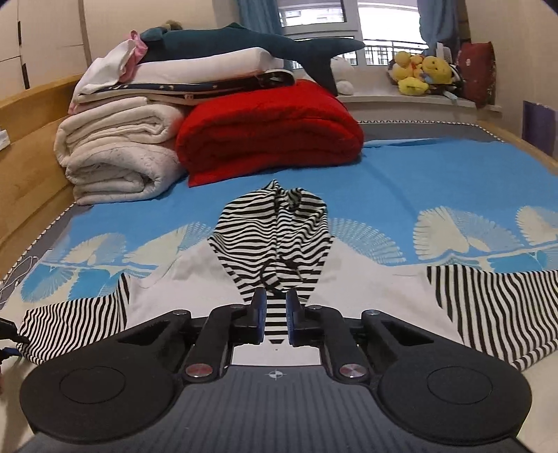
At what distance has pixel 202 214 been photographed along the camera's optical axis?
2.075ft

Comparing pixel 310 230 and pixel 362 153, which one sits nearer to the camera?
pixel 310 230

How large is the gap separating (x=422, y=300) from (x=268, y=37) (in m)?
0.881

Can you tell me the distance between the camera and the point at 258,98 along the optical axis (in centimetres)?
66.9

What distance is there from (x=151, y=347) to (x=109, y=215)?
2.831ft

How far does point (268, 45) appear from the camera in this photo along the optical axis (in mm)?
713

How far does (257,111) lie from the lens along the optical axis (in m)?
0.647

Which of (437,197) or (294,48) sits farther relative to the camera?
(294,48)

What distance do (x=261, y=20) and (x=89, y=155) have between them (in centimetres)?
135.9

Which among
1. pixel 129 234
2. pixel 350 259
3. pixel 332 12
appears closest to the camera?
pixel 350 259

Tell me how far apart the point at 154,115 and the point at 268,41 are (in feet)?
1.477

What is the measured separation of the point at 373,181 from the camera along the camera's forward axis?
0.641m

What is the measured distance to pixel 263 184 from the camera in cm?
71.6

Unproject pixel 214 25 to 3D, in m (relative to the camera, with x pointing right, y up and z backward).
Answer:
(-0.292, 0.951, -0.898)

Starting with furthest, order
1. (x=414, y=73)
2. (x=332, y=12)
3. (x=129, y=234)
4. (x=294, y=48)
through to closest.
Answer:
(x=332, y=12)
(x=414, y=73)
(x=294, y=48)
(x=129, y=234)

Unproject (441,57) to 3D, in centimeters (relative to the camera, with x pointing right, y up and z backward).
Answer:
(104.1, 111.1, -112.7)

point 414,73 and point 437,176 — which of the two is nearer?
point 437,176

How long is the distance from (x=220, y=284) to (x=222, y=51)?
2.545 ft

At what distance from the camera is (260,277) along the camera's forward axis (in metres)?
0.402

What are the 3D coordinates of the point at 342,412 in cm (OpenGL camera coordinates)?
(1.3, -3.7, -4.3)

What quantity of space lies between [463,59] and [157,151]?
62.67 inches

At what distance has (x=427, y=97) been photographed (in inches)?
39.00

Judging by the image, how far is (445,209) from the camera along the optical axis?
0.487 m
